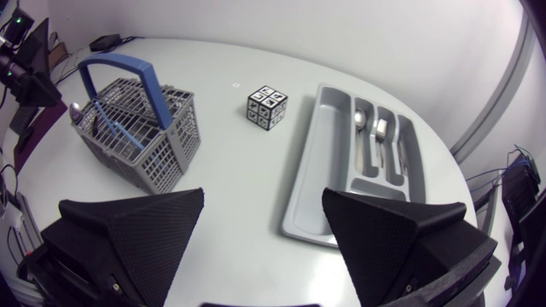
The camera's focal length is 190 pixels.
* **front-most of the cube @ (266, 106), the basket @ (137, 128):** The basket
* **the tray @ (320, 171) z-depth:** 35.4 cm
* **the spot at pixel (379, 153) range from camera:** 39.3 cm
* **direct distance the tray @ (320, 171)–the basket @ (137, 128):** 32.1 cm
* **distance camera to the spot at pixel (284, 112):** 42.8 cm
